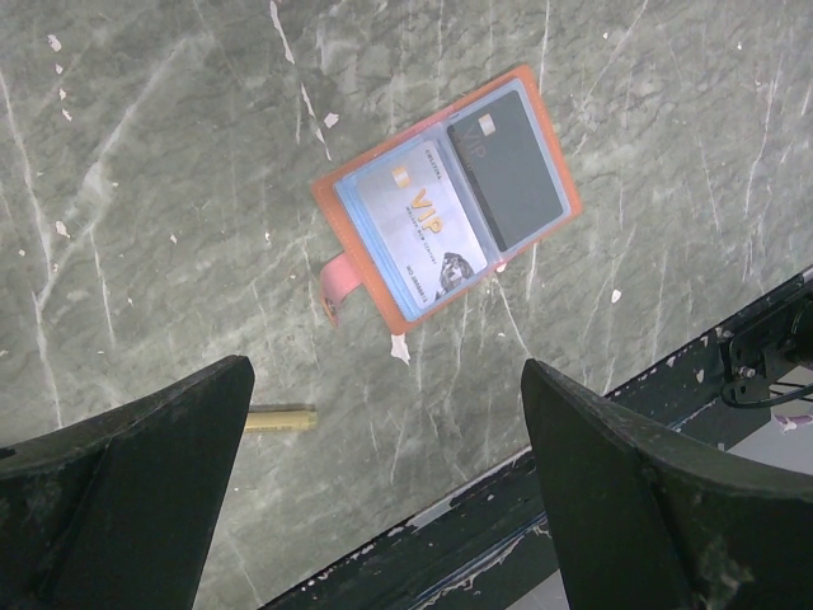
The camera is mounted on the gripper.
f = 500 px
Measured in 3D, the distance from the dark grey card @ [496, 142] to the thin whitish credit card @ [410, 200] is 6.7 cm.
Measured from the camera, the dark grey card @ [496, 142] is 30.5 cm away.
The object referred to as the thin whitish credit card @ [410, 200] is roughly 8.5 cm long.
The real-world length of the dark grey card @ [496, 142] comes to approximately 8.5 cm.
